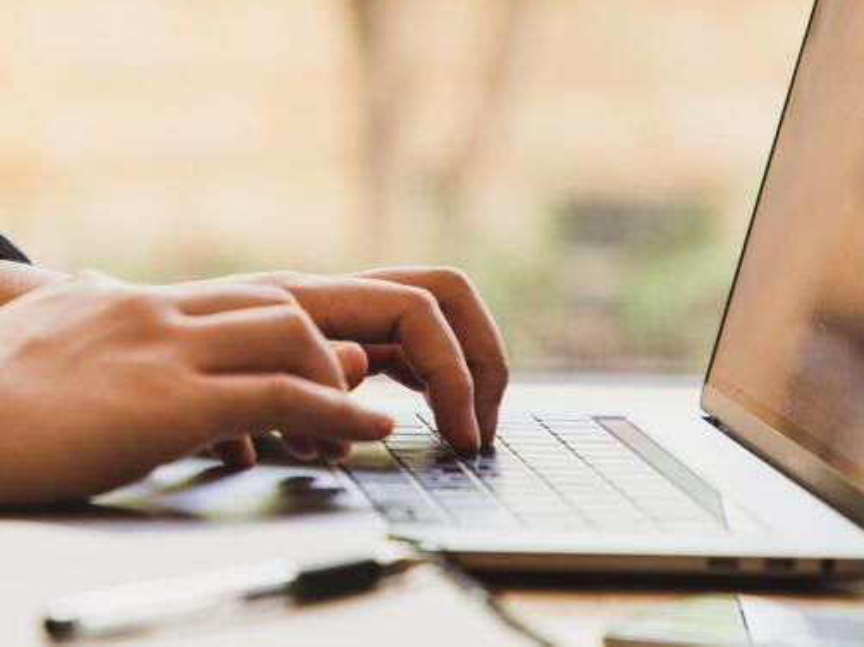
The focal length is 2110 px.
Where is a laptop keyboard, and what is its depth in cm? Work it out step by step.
Pixel: (524, 482)
Edge pixels: (341, 465), (722, 523)
Span in the image = √((722 − 341)² + (523 − 465)²) = 385 px
Physical span ≈ 11.6 cm
Depth = focal length × physical span ÷ span in the image = 2110 × 11.6 ÷ 385 = 63.6 cm
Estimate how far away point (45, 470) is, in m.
0.584
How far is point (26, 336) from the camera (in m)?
0.623
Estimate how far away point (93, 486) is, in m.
0.590
